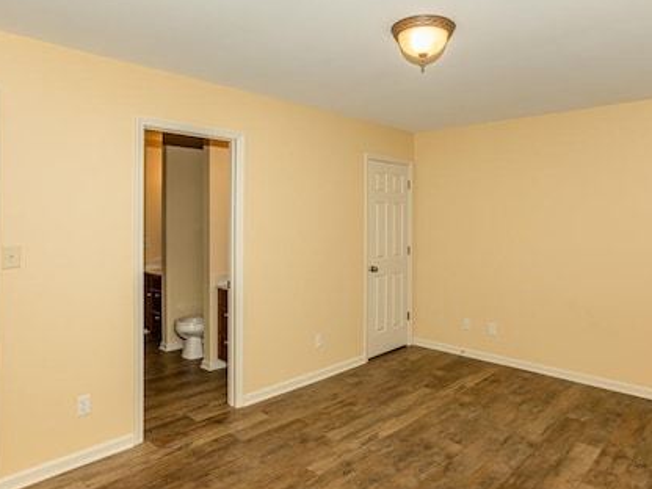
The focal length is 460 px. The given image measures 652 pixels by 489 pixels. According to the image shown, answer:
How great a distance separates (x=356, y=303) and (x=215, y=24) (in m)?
2.98

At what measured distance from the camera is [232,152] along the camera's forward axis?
11.7 ft

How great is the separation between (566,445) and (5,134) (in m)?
3.78

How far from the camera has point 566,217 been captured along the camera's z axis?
4.14 meters

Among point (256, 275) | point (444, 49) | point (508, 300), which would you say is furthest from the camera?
point (508, 300)

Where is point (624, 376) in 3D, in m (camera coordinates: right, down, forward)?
(2.53, 1.12, 3.85)

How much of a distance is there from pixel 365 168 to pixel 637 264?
253cm

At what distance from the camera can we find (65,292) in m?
2.73

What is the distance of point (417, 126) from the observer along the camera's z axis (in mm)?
4838

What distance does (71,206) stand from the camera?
107 inches

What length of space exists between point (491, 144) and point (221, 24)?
3.17 meters

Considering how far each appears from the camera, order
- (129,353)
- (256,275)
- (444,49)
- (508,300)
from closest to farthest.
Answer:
(444,49) < (129,353) < (256,275) < (508,300)

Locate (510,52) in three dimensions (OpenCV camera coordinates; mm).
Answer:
(1079, -1123, 2636)

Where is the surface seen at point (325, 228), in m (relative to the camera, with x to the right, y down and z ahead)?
(0.00, -0.16, 4.29)

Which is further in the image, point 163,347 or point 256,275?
point 163,347

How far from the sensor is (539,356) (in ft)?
14.3

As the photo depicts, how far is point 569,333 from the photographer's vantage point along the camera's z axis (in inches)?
164

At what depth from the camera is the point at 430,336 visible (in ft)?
17.1

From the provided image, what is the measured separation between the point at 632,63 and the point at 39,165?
3.56m

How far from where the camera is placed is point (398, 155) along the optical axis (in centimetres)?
503

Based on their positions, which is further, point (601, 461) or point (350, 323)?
point (350, 323)

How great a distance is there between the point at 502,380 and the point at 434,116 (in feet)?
8.29

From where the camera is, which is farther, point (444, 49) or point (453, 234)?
point (453, 234)
